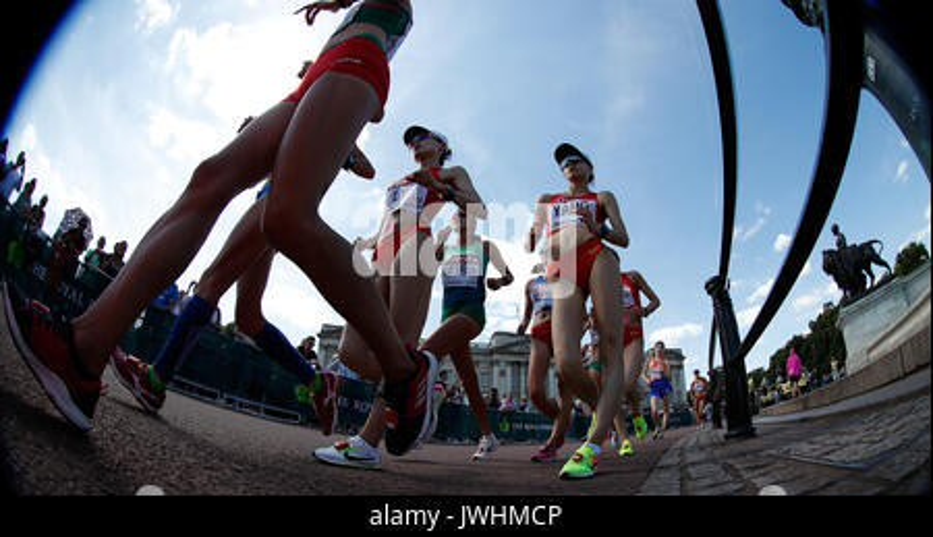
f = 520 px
Does the sock seen at column 183, row 336 or the red athletic shorts seen at column 349, row 63 sit farther from the camera? -> The sock
What is the length of the white running shoe seen at column 351, row 455 at its widest or tallest, whichever is longer? -> Approximately 0.2 metres
How wide does the sock seen at column 183, row 336 measure? -> Approximately 0.1 metres
The white running shoe seen at column 351, row 455 or the female race walker seen at column 403, row 276: which one is farther away from the camera? -> The female race walker
